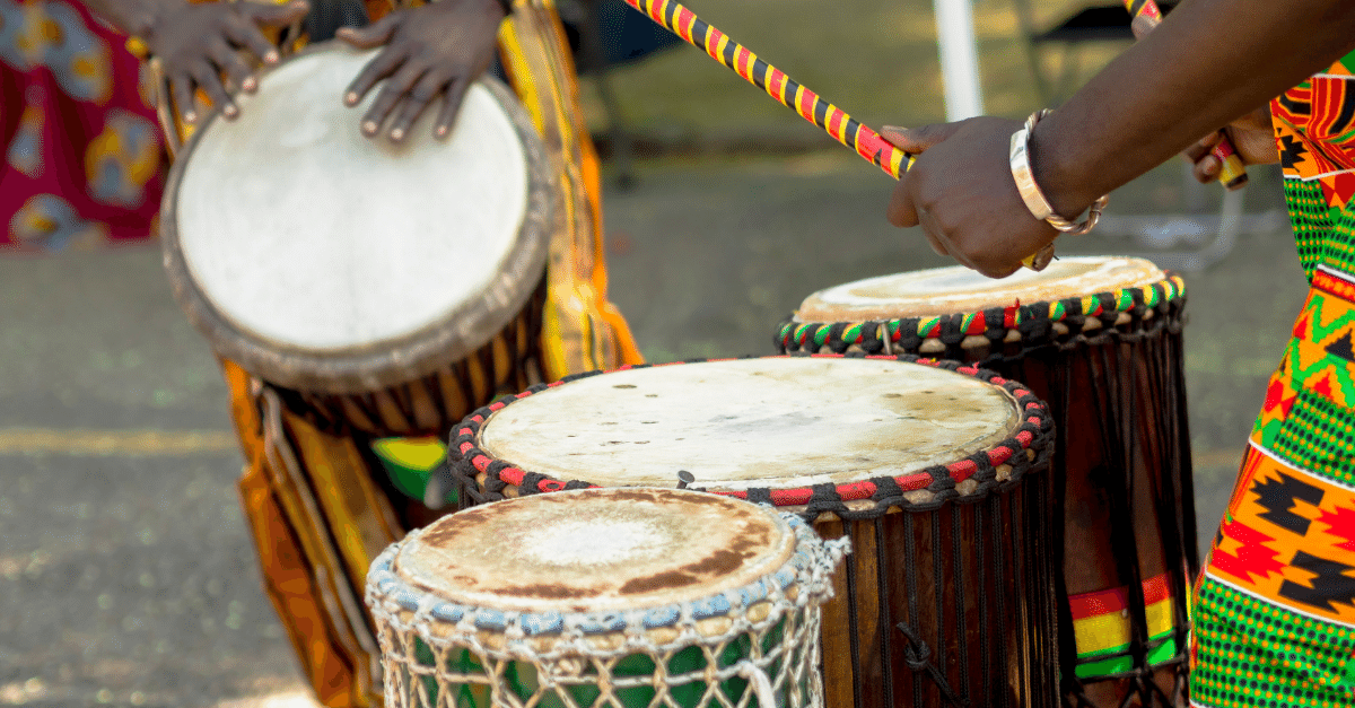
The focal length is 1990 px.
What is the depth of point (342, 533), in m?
1.936
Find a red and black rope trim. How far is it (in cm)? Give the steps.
Location: (815, 497)
Edge pixels: (449, 468), (1048, 456)
Apparent size = sqrt((1048 - 449)^2 + (468 - 456)^2) = 599 px
Physical size: about 36.2 cm
Distance from the camera = focal length * physical size / apparent size = 1990 * 36.2 / 599 = 120.3 cm
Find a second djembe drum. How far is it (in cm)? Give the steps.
Location: (365, 248)
Edge pixels: (172, 173), (538, 318)
Apparent size = sqrt((538 - 172)^2 + (318 - 173)^2) = 394 px
Physical size: about 33.4 cm
Distance from the camera = focal length * physical size / apparent size = 1990 * 33.4 / 394 = 168.7 cm
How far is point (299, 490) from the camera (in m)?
1.908
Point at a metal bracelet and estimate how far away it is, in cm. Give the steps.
Location: (1034, 189)
Edge pixels: (1012, 133), (1078, 235)
Apparent size = sqrt((1078 - 1012)^2 + (235 - 133)^2) = 121 px
Physical size: about 6.9 cm
Distance from the camera = focal length * physical size / apparent size = 1990 * 6.9 / 121 = 113.5 cm
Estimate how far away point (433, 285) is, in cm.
164.6
